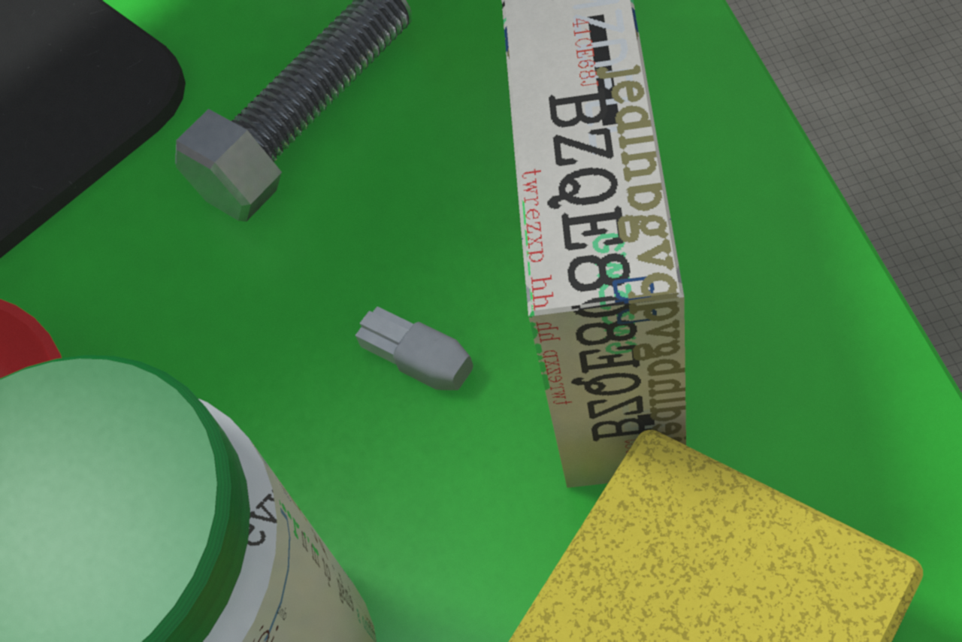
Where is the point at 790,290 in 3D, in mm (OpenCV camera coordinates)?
(92, -9, 347)

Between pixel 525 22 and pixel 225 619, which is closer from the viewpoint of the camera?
pixel 225 619

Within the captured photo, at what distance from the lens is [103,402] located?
0.226m

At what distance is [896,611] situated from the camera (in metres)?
0.259

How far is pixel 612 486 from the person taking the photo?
285 mm

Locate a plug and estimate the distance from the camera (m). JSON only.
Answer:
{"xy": [415, 349], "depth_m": 0.342}

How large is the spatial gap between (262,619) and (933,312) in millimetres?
1087

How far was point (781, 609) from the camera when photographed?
0.263m

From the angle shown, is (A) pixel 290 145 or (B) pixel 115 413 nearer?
(B) pixel 115 413

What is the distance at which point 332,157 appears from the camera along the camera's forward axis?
403mm

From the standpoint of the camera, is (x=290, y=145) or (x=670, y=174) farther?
(x=290, y=145)

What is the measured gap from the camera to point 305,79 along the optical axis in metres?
0.392

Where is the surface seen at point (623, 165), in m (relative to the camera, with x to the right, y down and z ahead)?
(0.032, -0.035, 0.266)

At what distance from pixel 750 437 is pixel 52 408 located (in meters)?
0.186

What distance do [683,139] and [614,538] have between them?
157 mm

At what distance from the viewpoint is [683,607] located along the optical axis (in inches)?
10.49

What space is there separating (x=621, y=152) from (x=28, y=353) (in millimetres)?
196

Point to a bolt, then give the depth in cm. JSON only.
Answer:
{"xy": [283, 110], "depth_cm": 38.7}

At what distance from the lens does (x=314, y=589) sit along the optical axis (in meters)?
0.250
